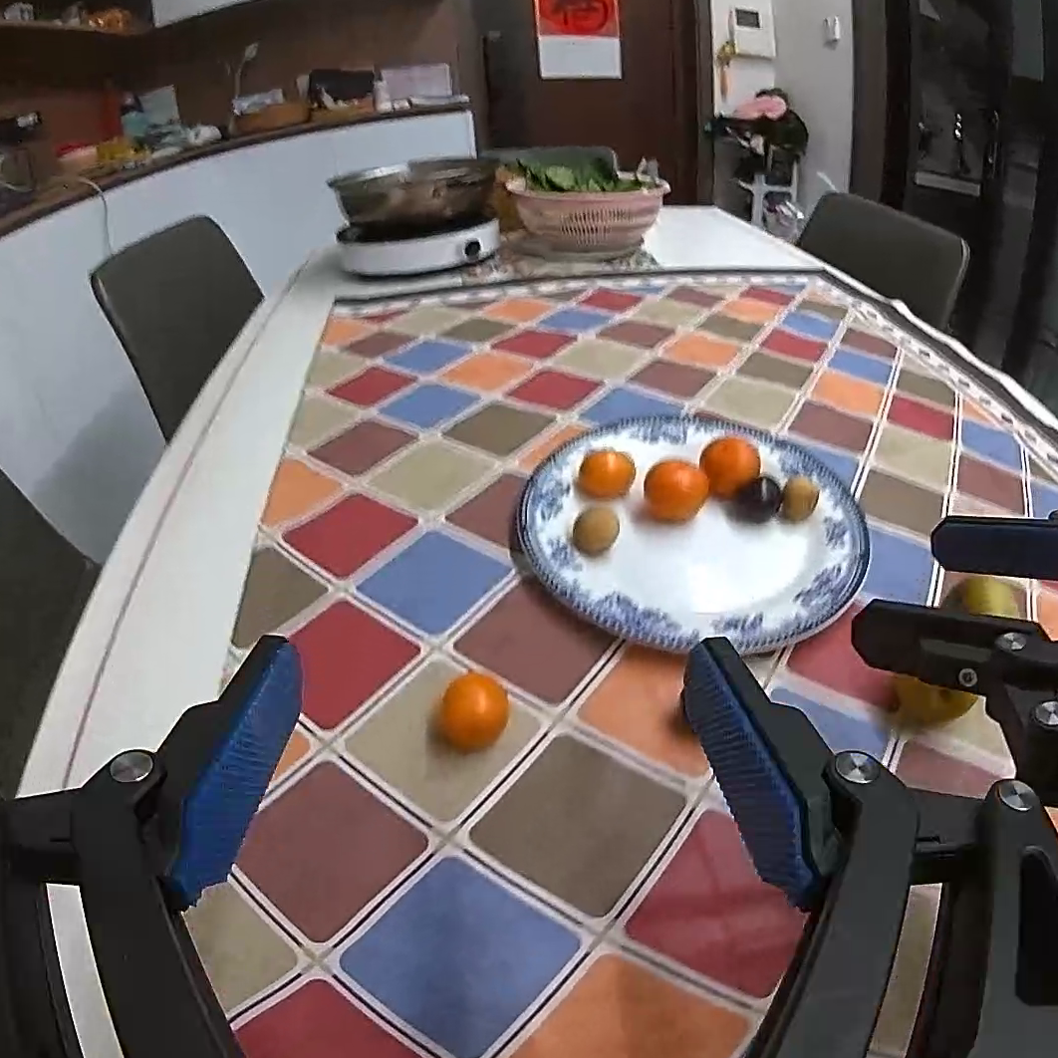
check: width of the large round orange @ (475, 704) < 2 centimetres?
Answer:
No
How distant is the large round orange @ (475, 704) from the blue-and-white plate @ (674, 588) (cm)?
Answer:
Roughly 13.4 centimetres in a straight line.
Find the distance between the blue-and-white plate @ (674, 588) and the camera. Use cm.
Answer:
I'd say 32.2 centimetres.
